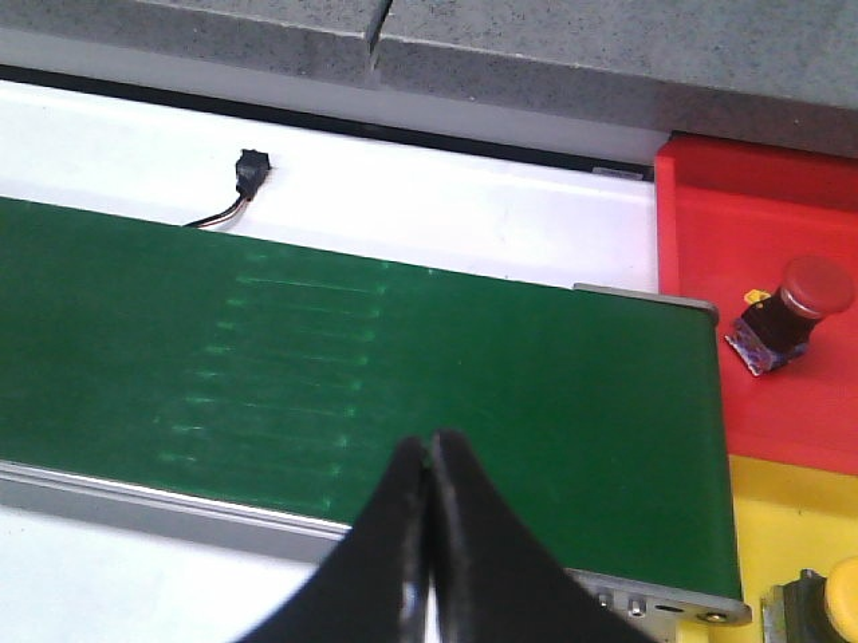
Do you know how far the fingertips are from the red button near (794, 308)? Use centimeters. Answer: 32.2 centimeters
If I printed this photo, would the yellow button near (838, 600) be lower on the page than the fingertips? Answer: yes
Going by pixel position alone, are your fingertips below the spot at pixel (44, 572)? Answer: no
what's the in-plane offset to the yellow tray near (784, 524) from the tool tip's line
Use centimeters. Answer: 19.1 centimeters right, 16.7 centimeters down
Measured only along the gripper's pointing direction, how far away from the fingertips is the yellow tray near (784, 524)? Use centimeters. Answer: 20.1 centimeters
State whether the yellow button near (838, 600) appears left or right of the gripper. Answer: right
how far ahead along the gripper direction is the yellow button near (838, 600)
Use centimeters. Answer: 11.4 centimeters
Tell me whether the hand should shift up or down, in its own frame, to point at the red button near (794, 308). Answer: down
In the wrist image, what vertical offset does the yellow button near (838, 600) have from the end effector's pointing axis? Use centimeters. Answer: 13.6 centimeters down
